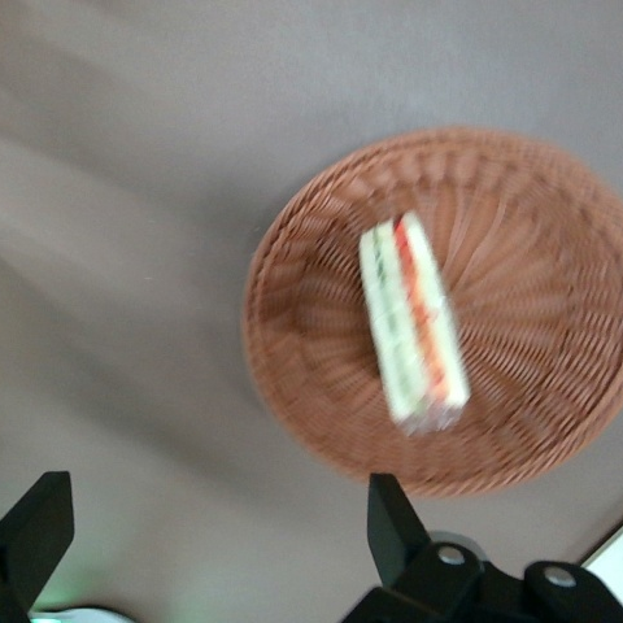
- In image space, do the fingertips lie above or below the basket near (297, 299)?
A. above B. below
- B
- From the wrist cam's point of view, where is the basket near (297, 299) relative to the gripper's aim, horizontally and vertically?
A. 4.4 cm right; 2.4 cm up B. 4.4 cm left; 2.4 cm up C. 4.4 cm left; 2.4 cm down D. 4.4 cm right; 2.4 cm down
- A
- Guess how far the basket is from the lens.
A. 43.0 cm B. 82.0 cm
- A
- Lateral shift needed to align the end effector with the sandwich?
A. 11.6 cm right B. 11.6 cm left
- A
